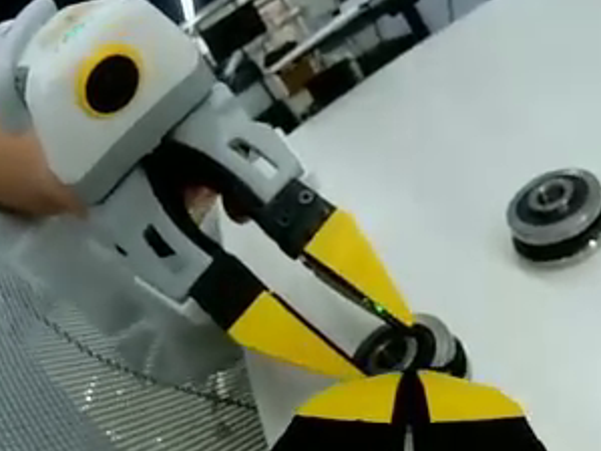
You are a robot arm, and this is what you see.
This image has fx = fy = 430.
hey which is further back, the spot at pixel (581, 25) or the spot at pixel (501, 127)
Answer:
The spot at pixel (581, 25)
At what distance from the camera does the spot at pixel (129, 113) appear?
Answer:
0.154 m
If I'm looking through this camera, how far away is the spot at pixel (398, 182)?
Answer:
0.294 m
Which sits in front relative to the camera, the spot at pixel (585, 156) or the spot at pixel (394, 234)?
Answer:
The spot at pixel (585, 156)
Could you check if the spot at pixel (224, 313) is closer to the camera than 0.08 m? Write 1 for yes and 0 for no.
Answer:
0
